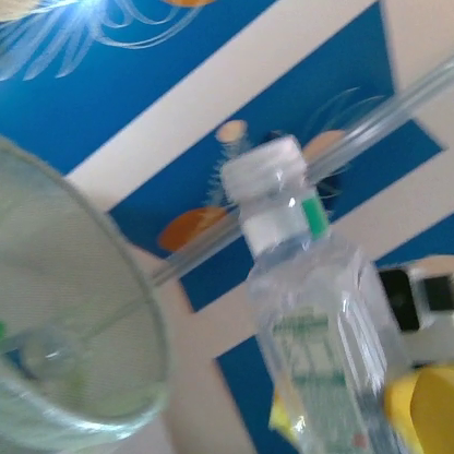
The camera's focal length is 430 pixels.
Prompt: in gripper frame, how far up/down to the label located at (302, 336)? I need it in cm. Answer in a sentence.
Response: In the gripper frame, the vertical correction needed to align with the label located at (302, 336) is 5.3cm down.

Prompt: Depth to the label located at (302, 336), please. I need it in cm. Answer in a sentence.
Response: In this image, the depth of the label located at (302, 336) is roughly 19.2cm.

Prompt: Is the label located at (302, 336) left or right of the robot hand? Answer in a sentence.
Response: Relative to my fingers, the label located at (302, 336) is on my right.

